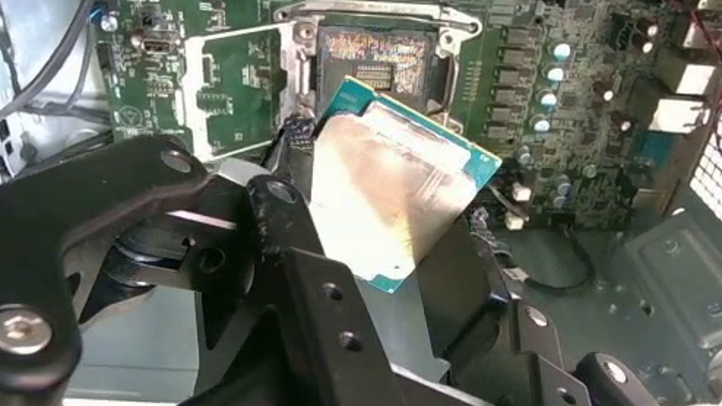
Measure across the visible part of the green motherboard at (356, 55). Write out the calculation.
Physical size ~ 28.4 cm
Edge pixels: (98, 55), (655, 55)
Size in the image = 655 - 98 = 557 px
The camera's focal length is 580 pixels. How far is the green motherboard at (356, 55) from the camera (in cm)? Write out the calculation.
Distance from the camera = focal length * physical size / size in the image = 580 * 28.4 / 557 = 29.6 cm
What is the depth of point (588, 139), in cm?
32.0
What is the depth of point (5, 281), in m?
0.065
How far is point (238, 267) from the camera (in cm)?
10.9
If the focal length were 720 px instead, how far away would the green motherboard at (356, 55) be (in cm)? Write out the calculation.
Distance from the camera = focal length * physical size / size in the image = 720 * 28.4 / 557 = 36.7 cm
